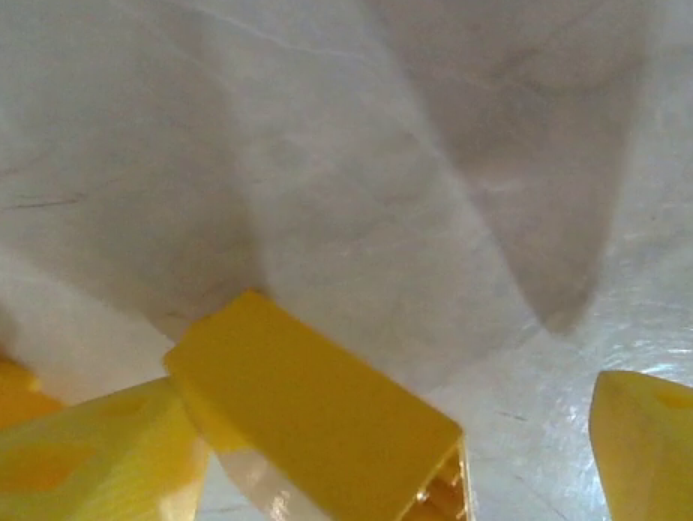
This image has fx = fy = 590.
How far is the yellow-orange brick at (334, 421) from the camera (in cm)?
6.7
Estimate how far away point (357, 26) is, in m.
0.063
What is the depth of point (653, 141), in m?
0.070
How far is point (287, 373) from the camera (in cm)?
7.7
